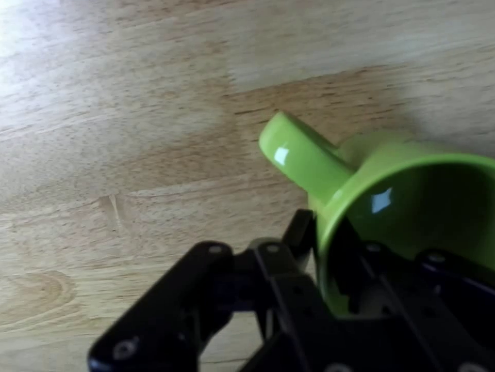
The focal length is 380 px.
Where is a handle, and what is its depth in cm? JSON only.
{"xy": [296, 149], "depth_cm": 14.5}
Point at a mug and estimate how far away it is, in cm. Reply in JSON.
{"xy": [424, 195], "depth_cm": 22.0}
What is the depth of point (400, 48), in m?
0.216
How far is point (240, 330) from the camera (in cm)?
12.0
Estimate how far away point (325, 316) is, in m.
0.088
